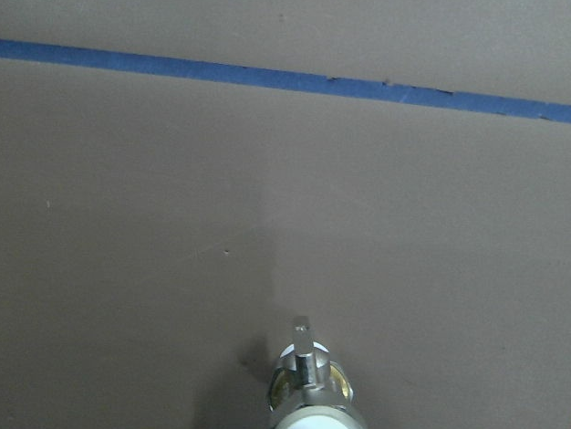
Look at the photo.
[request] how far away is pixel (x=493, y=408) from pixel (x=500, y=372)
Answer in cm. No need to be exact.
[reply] 2 centimetres
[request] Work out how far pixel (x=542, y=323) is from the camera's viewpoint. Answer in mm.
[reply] 241 millimetres
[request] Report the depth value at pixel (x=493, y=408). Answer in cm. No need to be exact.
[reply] 24 centimetres
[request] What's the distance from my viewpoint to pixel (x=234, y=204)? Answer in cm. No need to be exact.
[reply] 24 centimetres
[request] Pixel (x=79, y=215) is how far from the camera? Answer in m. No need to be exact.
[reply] 0.24 metres
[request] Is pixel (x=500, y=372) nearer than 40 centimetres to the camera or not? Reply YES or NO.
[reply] YES
